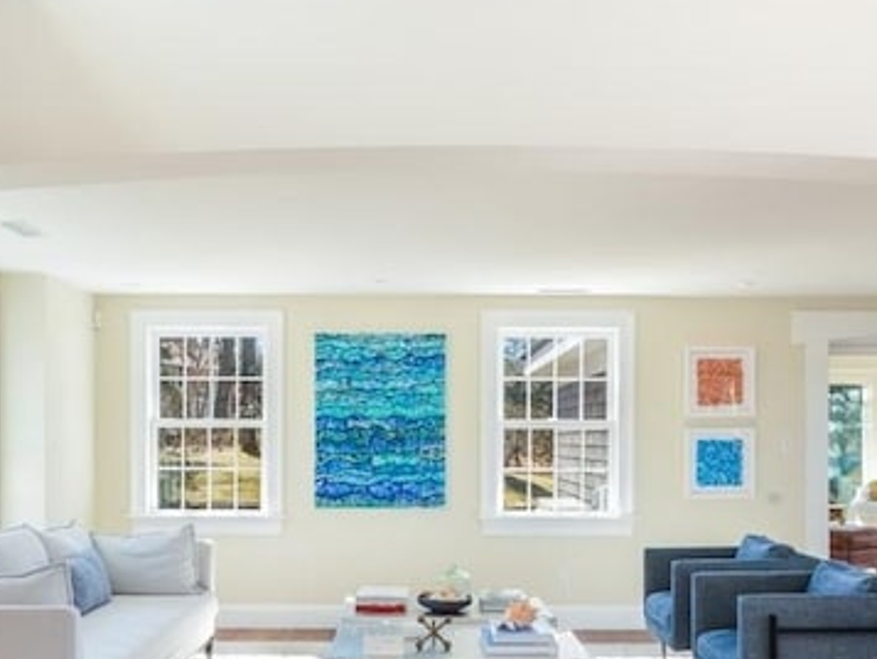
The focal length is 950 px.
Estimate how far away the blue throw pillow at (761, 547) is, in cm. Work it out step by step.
Endpoints: (735, 552), (794, 551)
Physical size ≈ 32.6 cm
Apparent size = √((794 - 735)² + (552 - 551)²) = 59 px
Distance = focal length × physical size / apparent size = 950 × 32.6 / 59 = 524.9 cm
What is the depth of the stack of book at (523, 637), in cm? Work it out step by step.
Endpoints: (481, 637), (556, 638)
Physical size ≈ 32.2 cm
Apparent size = √((556 - 481)² + (638 - 637)²) = 75 px
Distance = focal length × physical size / apparent size = 950 × 32.2 / 75 = 407.9 cm
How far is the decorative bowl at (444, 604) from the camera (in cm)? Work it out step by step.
Endpoints: (417, 601), (470, 605)
Physical size ≈ 27.2 cm
Apparent size = √((470 - 417)² + (605 - 601)²) = 53 px
Distance = focal length × physical size / apparent size = 950 × 27.2 / 53 = 487.5 cm
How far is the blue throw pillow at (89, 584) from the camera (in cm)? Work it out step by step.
Endpoints: (84, 548), (95, 610)
Physical size ≈ 34.0 cm
Apparent size = √((95 - 84)² + (610 - 548)²) = 63 px
Distance = focal length × physical size / apparent size = 950 × 34.0 / 63 = 512.7 cm
